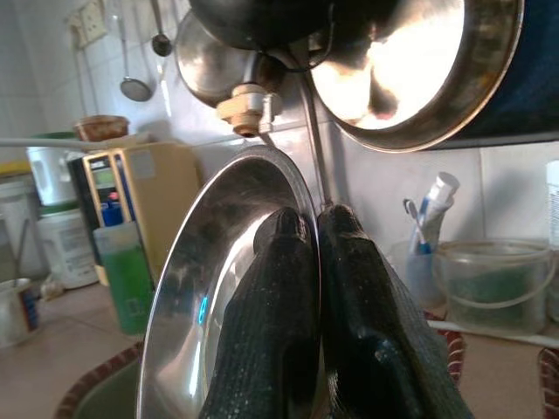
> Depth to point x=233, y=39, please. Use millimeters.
423 millimeters
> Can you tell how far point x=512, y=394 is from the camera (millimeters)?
314 millimeters
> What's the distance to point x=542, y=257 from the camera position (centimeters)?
36.9 centimeters
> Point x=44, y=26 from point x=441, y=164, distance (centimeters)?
100.6 centimeters
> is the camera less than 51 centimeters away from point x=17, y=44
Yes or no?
No
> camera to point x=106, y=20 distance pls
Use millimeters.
770 millimeters
